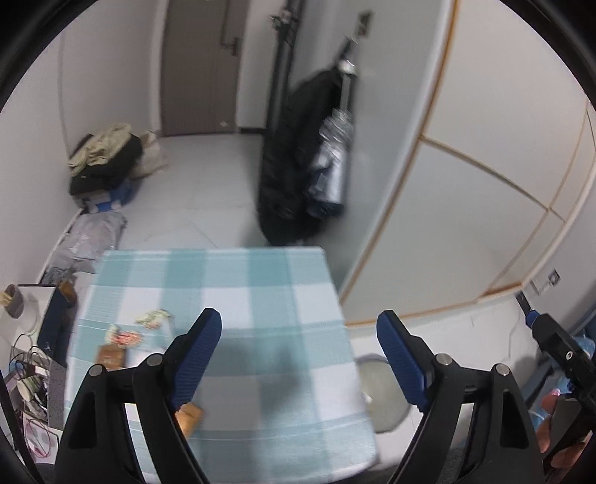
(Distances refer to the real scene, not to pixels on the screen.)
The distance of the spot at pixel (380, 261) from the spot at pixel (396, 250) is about 4.1 cm.
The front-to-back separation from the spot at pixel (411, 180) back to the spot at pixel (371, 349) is 43.9 cm.
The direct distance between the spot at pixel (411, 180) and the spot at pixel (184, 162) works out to 170.1 cm.
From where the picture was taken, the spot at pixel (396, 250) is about 43.7 cm away.
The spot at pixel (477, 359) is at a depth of 72.6 cm.
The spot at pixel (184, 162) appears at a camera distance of 151.8 cm.
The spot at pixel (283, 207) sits 50.6 cm from the camera.
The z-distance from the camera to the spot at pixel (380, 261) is 45.5 cm.
